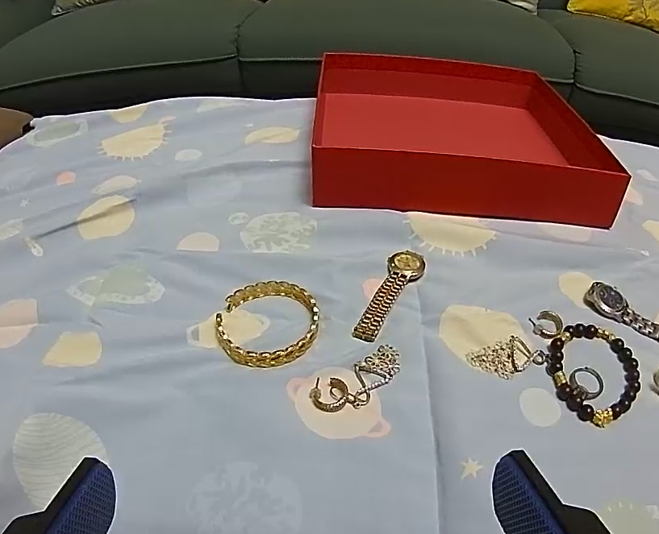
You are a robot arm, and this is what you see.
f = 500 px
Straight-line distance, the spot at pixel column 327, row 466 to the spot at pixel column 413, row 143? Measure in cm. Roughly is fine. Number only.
32
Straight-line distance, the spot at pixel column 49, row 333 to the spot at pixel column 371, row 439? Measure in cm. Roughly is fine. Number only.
20
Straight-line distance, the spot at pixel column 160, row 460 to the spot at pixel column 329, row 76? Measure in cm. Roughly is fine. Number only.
44
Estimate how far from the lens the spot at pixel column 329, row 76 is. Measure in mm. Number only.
526
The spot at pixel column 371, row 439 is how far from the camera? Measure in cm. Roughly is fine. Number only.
22
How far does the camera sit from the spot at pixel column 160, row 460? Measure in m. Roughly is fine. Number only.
0.21
